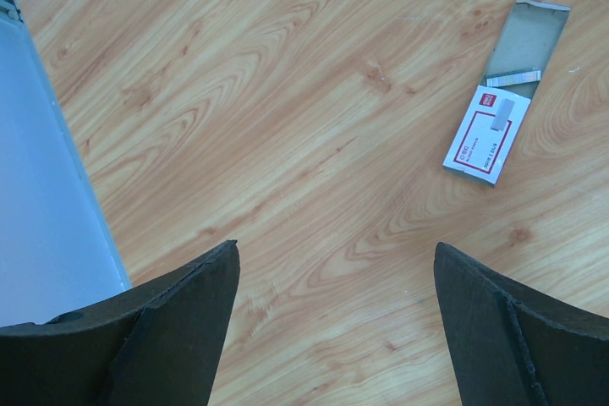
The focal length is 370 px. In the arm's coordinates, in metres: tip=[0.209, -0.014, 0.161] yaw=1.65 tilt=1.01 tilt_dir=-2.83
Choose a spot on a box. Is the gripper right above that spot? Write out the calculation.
Box: pixel (487, 134)
Where the gripper would land: (402, 243)
Error right in the image ≈ 0.064 m
Error up in the image ≈ 0.078 m
Image right, in the arm's axes = (cos(yaw), sin(yaw)) = (cos(1.65), sin(1.65)) = (-0.079, 0.997)
Image up, in the arm's axes = (-sin(yaw), cos(yaw)) = (-0.997, -0.079)
Move = error right * image right + error up * image up = 0.064 * (-0.079, 0.997) + 0.078 * (-0.997, -0.079) = (-0.083, 0.058) m
Target = tip + move = (0.209, -0.014) + (-0.083, 0.058) = (0.126, 0.044) m
Length of the move = sqrt((-0.083)^2 + 0.058^2) = 0.101 m
Lined up (within 0.02 m)? 0.101 >= 0.02, so no
